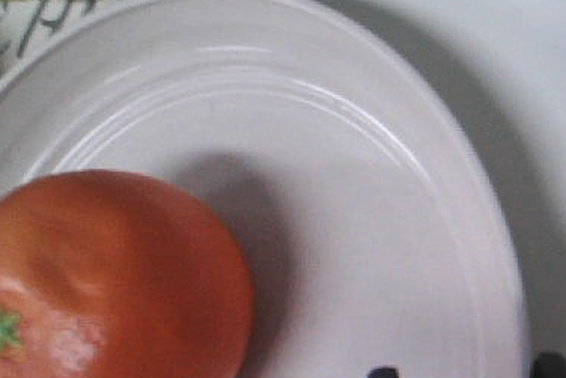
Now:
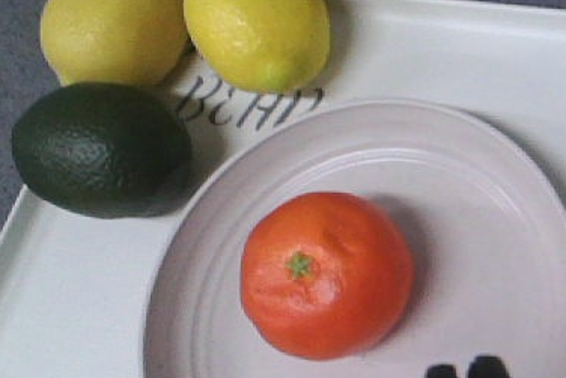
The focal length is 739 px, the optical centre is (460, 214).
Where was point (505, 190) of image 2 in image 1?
[404, 131]
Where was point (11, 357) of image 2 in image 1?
out of view
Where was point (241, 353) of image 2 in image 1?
out of view
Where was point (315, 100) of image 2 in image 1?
[115, 0]
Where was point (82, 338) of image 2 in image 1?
out of view
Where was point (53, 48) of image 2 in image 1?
out of view
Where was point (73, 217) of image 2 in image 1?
out of view
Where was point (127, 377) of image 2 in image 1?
out of view
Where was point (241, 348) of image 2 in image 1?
out of view
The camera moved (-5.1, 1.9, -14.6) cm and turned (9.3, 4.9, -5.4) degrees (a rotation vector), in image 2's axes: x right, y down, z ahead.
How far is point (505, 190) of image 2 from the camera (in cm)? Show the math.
Match in image 1: (404, 131)
Lens distortion: small
Without the rotation = (404, 131) rotated by (-9.3, -4.9, 5.4) degrees = (343, 243)
Shift in x = 343 - 505 = -162 px
Pixels from centre = 343 - 460 = -117 px
Depth = (focal length * move right - pixels from centre * move ahead) / shift = (739 * (-5.1) - (-117) * (-14.6)) / (-162) = (-3768.9 - 1708.2) / (-162) = -5477.1 / (-162) = 33.8 cm
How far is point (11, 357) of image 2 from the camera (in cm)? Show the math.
Match in image 1: out of view, so can't triangulate
Estimated depth: about 37.2 cm
